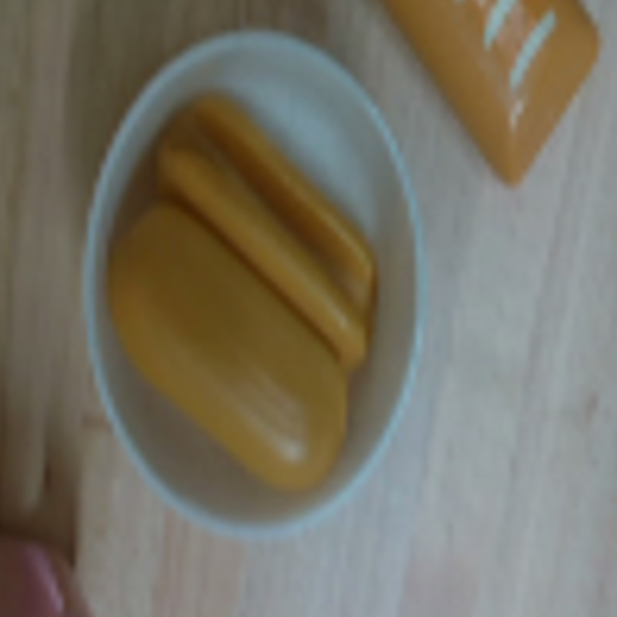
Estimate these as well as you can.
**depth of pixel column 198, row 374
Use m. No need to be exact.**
About 0.26 metres.

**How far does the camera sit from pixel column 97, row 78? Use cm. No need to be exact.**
About 28 centimetres.

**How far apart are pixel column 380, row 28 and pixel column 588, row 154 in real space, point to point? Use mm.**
About 87 millimetres.

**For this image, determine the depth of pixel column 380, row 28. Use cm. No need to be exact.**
About 28 centimetres.

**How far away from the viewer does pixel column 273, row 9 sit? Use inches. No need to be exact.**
About 11 inches.

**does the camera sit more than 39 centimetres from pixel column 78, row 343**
No.

